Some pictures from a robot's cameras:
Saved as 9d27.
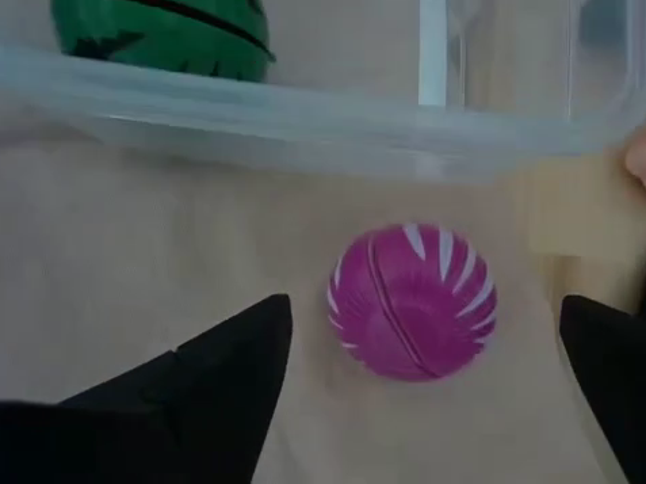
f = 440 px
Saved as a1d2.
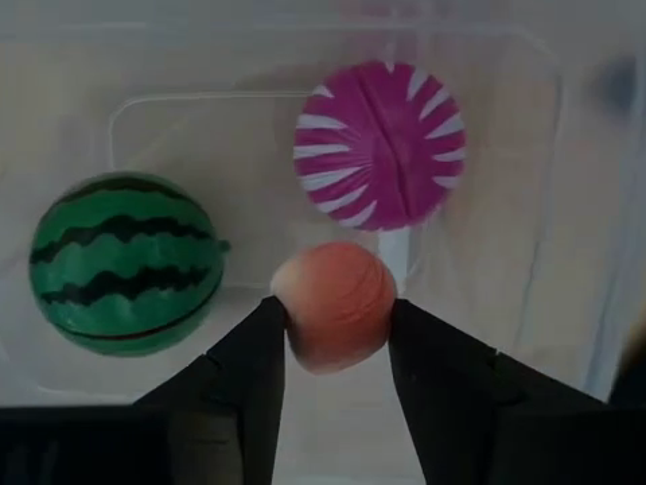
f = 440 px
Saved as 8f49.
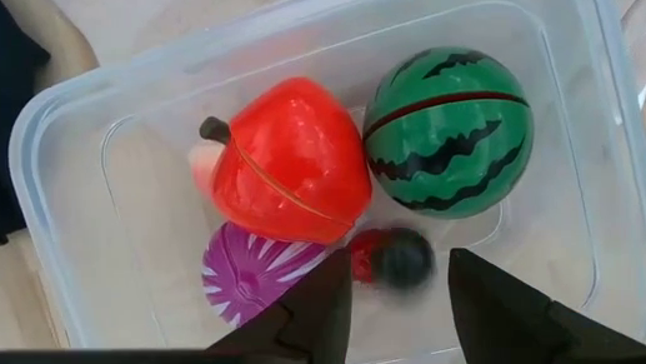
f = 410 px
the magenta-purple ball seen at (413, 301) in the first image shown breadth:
55 millimetres.
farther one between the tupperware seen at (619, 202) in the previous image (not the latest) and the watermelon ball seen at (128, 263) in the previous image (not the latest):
The tupperware.
